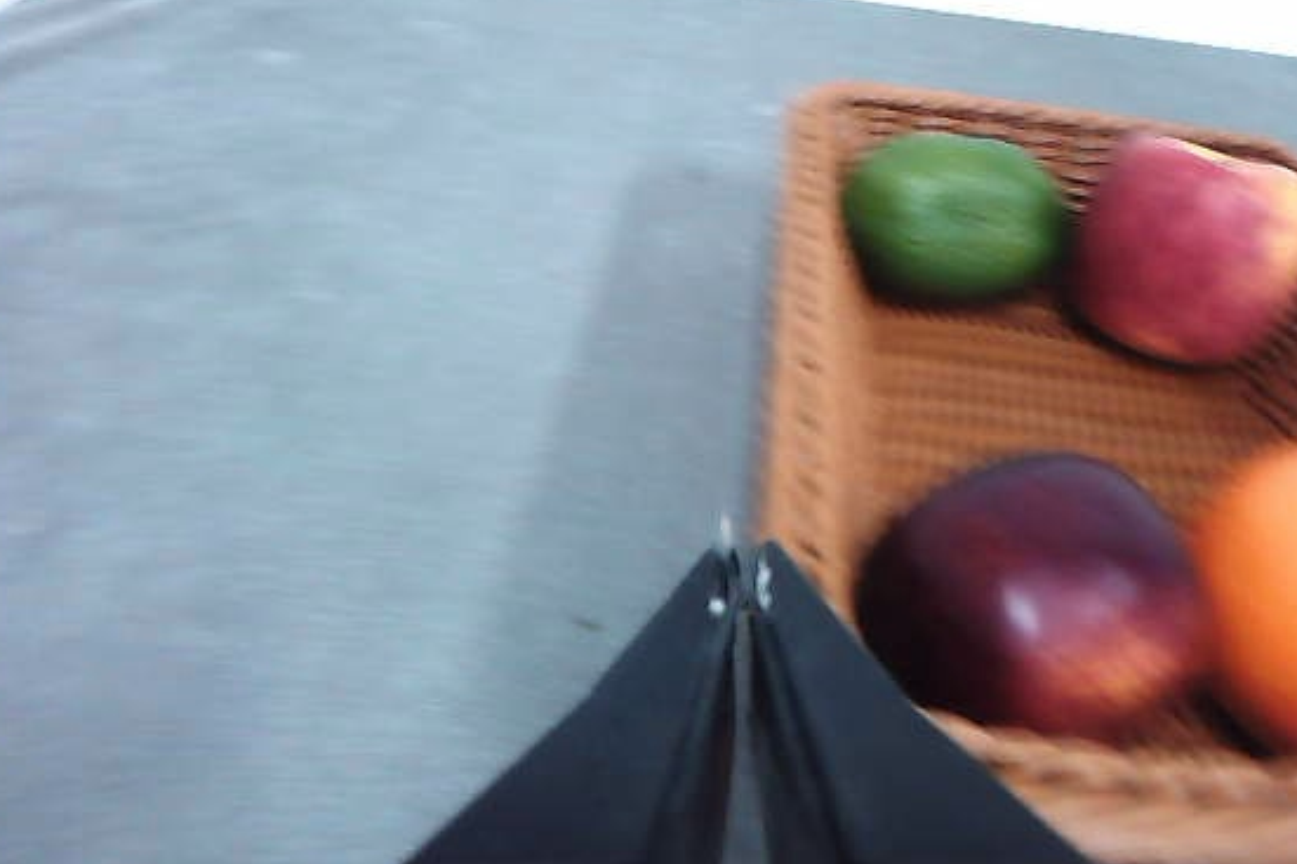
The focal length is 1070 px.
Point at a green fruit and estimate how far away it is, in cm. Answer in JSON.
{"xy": [956, 217], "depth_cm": 34.9}
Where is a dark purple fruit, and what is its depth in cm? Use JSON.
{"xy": [1041, 594], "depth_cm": 19.8}
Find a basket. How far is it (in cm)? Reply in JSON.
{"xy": [961, 408], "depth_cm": 33.4}
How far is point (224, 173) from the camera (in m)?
0.420
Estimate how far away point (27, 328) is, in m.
0.328
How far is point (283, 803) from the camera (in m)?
0.216
